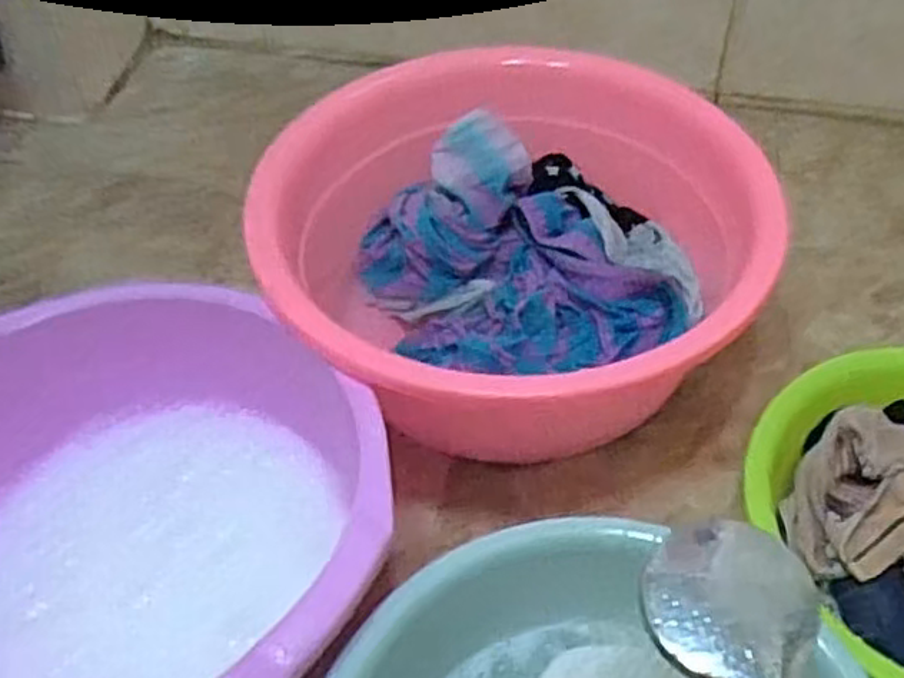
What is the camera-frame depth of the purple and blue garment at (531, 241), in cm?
93.3
